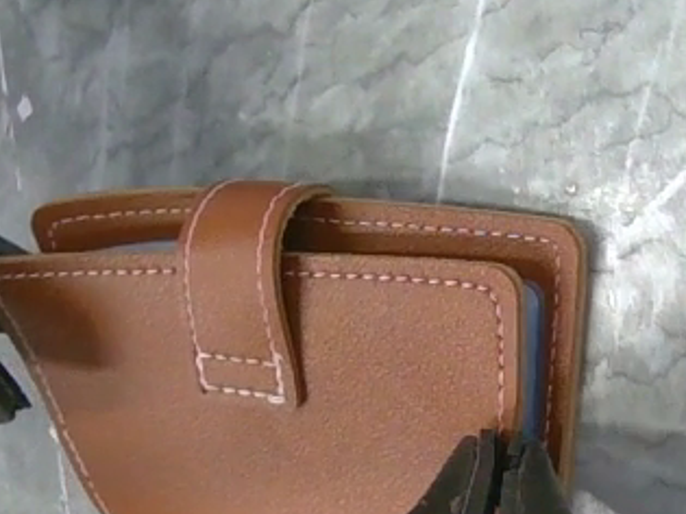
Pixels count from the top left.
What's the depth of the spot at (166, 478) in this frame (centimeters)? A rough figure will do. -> 19 cm.
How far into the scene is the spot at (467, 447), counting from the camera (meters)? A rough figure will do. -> 0.13 m.
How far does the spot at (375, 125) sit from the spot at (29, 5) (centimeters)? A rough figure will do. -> 12 cm.
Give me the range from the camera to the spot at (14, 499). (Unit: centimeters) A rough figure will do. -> 30 cm.
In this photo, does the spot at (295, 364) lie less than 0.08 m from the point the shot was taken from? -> No.
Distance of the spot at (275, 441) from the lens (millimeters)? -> 174 mm.
